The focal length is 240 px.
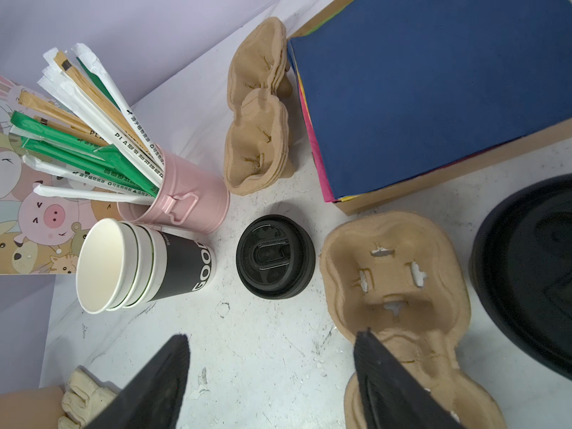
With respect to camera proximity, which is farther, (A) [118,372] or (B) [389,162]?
(A) [118,372]

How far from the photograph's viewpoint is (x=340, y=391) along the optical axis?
0.818ft

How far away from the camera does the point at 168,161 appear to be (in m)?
0.267

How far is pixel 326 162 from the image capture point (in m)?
0.238

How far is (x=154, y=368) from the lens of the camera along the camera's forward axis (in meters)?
0.072

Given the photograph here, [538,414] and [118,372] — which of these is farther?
[118,372]

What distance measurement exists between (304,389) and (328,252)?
0.145m

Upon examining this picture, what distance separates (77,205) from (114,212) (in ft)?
0.147

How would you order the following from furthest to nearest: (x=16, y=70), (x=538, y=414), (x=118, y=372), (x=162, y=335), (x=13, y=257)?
(x=16, y=70)
(x=118, y=372)
(x=162, y=335)
(x=13, y=257)
(x=538, y=414)

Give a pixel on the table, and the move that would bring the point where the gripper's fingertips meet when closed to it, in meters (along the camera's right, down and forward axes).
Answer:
(271, 334), offset (-0.011, 0.086, 0.196)

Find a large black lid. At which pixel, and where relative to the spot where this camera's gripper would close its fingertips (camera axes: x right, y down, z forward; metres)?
(553, 275), offset (0.121, -0.024, 0.017)

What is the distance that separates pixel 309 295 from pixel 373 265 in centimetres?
7.8

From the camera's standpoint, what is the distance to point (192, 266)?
299 millimetres

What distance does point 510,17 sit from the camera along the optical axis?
0.654 feet

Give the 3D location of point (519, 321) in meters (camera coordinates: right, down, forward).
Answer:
(0.107, 0.046, 0.120)

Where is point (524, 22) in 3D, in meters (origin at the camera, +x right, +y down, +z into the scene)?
(0.182, -0.137, 0.195)

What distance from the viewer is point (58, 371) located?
1.589 ft

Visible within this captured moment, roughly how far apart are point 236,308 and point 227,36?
47.4 cm

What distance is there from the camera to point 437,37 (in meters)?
0.220
